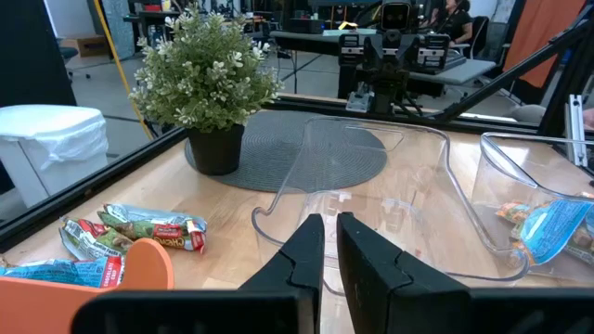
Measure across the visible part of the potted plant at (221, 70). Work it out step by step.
Physical span ≈ 14.6 cm
Edge pixels: (168, 124), (251, 42)
Apparent span = √((251 - 168)² + (124 - 42)²) = 117 px
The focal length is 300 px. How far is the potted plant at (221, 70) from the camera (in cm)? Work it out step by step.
Depth = focal length · physical span / apparent span = 300 · 14.6 / 117 = 37.4 cm
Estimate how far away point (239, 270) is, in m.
0.304
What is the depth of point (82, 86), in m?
4.147
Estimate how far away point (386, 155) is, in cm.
56.1
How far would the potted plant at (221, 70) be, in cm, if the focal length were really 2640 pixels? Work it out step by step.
Depth = focal length · physical span / apparent span = 2640 · 14.6 / 117 = 329.4 cm
